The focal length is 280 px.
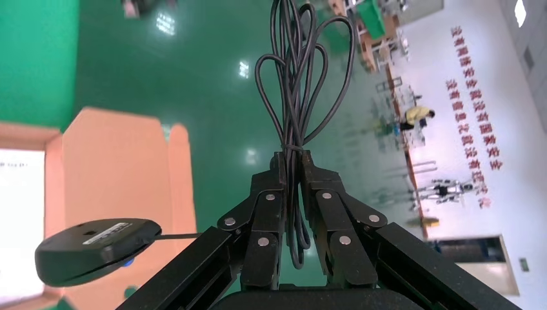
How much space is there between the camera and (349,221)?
0.097 metres

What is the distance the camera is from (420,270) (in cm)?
7.9

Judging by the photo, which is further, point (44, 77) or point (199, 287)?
point (44, 77)

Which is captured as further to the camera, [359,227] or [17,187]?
[17,187]

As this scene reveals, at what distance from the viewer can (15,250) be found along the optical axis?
386 millimetres

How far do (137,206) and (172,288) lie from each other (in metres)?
0.450

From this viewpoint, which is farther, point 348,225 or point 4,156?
point 4,156

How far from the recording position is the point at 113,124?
0.464 metres

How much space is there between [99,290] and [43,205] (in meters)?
0.155

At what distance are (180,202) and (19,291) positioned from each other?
0.249m

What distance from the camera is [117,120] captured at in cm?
47.0

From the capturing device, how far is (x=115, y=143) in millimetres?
461

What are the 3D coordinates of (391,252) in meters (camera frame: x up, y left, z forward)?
(-0.030, -0.037, 0.089)

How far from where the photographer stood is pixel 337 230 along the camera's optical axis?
0.093 meters

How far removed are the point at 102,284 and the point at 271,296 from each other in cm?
48.0

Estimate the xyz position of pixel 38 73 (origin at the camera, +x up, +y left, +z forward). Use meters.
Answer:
(0.137, 0.384, 0.452)

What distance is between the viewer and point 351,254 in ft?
0.271

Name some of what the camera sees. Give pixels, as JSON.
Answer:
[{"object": "mouse cord", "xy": [303, 84]}]
